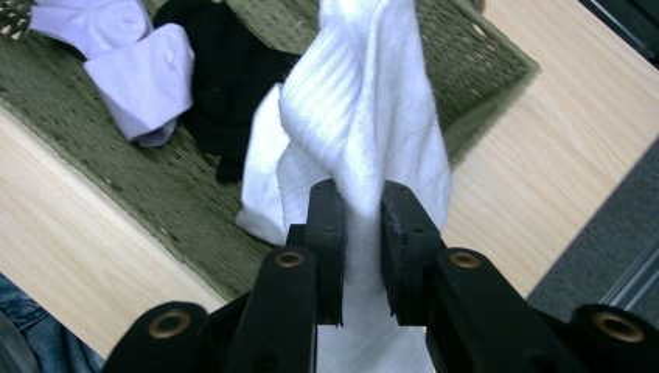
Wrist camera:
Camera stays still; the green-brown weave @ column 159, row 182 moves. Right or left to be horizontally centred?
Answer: Right
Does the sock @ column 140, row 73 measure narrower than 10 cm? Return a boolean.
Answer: True
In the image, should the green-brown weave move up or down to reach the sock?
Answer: Up
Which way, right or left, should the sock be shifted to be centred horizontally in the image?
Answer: Right
